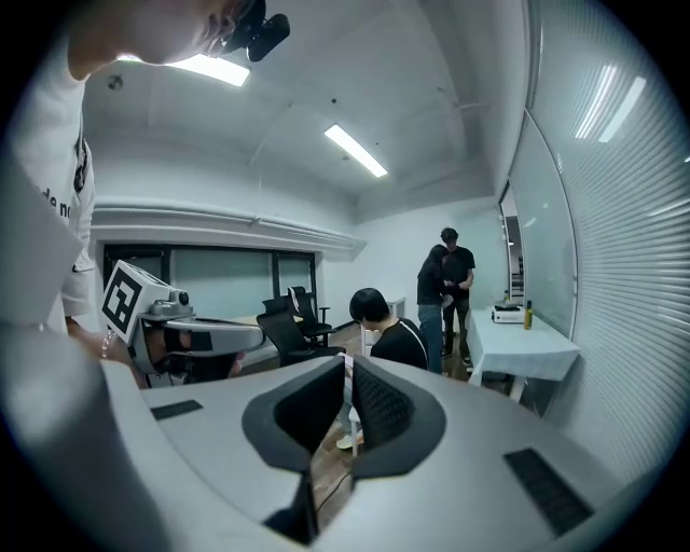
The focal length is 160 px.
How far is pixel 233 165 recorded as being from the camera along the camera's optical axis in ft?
6.32

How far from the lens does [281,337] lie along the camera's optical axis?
153.0 centimetres

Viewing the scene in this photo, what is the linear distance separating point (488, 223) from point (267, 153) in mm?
3872

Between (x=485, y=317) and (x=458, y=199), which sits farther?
(x=458, y=199)

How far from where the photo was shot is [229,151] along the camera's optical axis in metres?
1.83

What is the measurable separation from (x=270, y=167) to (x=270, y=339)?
107.12 inches

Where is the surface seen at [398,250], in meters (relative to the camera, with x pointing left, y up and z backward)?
(-1.073, 0.567, -3.285)

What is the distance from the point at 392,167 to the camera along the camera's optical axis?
2.90 meters

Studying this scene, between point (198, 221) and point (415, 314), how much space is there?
385.0 centimetres

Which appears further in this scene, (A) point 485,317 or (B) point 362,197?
(B) point 362,197

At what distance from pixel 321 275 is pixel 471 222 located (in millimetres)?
3006

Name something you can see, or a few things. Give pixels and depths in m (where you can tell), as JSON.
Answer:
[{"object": "white table", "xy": [528, 350]}, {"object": "black shirt", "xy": [390, 329], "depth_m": 0.793}, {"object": "bottle", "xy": [527, 314]}]

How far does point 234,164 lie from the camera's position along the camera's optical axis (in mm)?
1936

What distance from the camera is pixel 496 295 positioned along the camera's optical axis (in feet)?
6.95

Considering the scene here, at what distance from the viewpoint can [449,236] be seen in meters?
1.76

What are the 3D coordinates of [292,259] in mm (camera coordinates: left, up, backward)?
(1065, 370, -3136)

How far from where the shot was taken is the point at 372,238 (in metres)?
3.69
